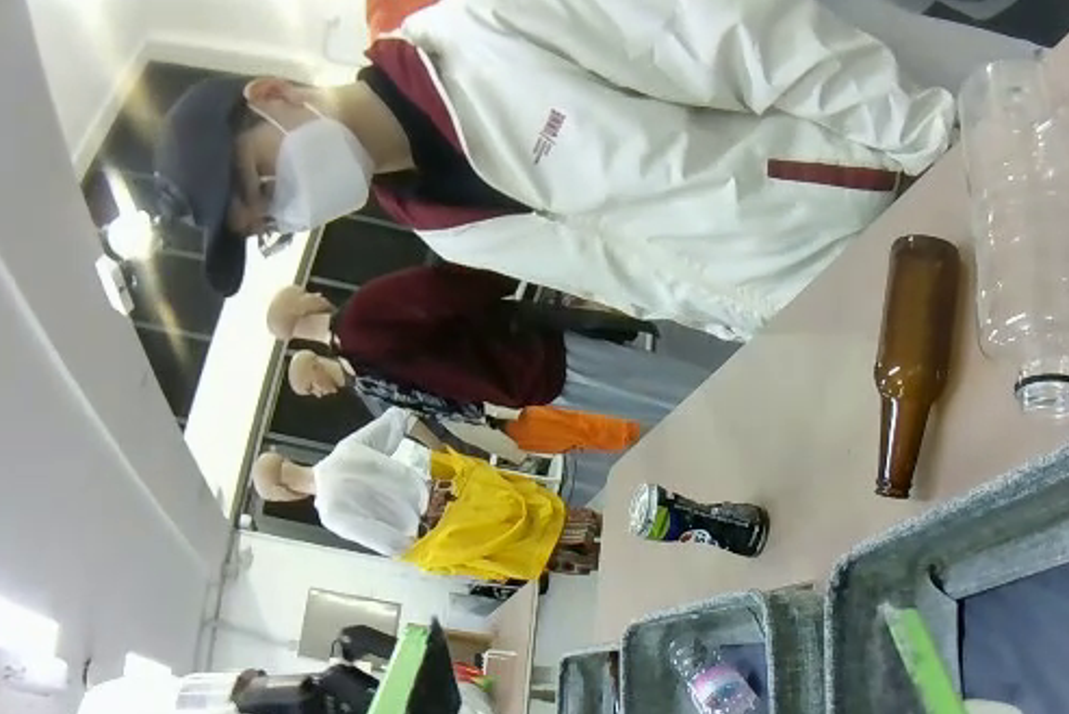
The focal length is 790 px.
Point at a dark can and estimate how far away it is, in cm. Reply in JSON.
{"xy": [662, 513], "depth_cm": 75.2}
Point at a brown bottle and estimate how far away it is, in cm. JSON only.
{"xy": [916, 317], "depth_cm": 55.0}
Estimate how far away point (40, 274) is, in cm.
213.5
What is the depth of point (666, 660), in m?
0.815
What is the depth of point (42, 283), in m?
2.167
